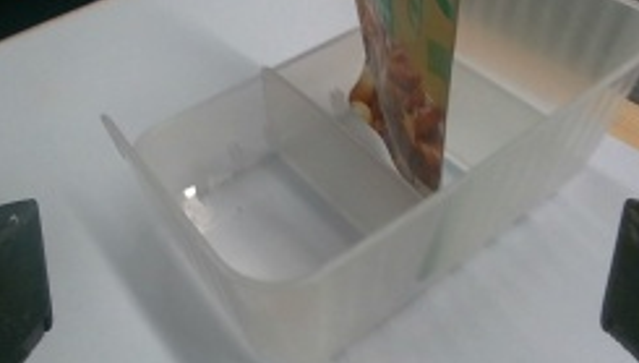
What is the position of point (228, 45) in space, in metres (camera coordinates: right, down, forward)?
(-0.070, -0.103, 0.426)

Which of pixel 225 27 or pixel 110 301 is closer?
pixel 110 301

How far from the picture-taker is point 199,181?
0.32 meters

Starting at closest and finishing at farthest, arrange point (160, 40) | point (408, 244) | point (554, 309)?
1. point (408, 244)
2. point (554, 309)
3. point (160, 40)

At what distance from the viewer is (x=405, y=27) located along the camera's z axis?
0.22m

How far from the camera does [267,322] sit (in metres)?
0.21

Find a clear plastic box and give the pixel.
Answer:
(316, 304)

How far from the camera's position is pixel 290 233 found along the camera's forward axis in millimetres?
304

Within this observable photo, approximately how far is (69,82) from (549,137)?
324 mm

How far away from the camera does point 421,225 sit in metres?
0.21

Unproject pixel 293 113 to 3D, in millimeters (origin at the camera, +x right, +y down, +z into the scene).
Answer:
(-14, -36, 299)

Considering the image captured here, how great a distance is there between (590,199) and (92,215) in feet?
0.90

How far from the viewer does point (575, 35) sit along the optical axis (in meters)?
0.31

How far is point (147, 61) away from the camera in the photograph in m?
0.42

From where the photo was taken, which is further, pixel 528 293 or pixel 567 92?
pixel 567 92

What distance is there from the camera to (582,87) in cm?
31.8

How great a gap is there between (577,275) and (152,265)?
0.21 metres

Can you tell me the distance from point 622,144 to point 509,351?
6.20 inches
